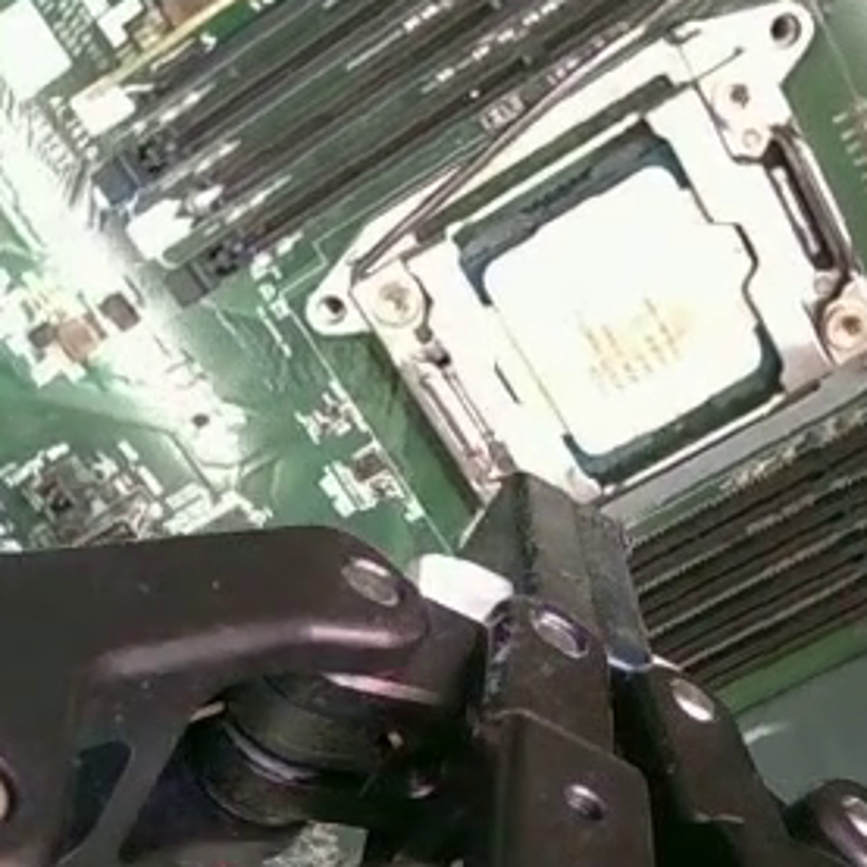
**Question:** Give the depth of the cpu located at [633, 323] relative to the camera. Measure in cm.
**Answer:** 23.1 cm

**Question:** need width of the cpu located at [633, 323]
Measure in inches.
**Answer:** 1.8 in

